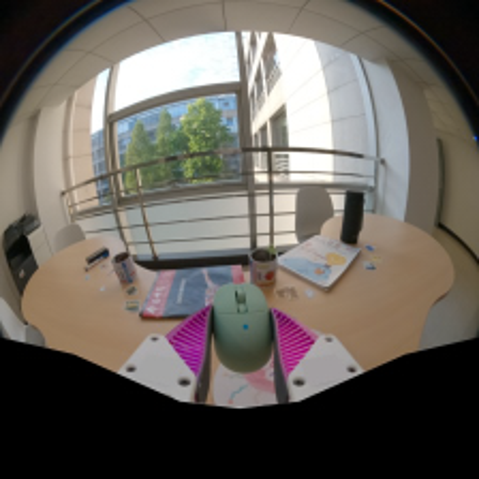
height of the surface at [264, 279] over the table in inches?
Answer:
About 1.0 inches
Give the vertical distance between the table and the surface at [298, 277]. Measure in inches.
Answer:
About 0.0 inches
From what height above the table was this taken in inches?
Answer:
About 12.8 inches
